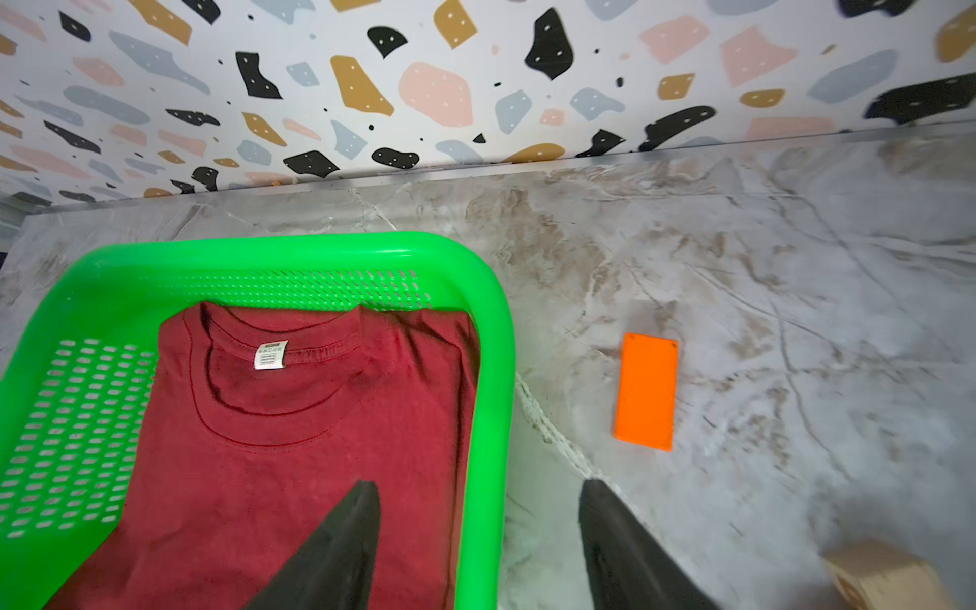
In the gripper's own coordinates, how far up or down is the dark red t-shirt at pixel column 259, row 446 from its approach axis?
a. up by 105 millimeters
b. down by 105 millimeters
b
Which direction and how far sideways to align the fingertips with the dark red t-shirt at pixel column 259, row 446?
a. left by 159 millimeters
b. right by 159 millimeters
a
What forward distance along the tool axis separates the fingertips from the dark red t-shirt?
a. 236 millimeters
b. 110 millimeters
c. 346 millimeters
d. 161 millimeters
b
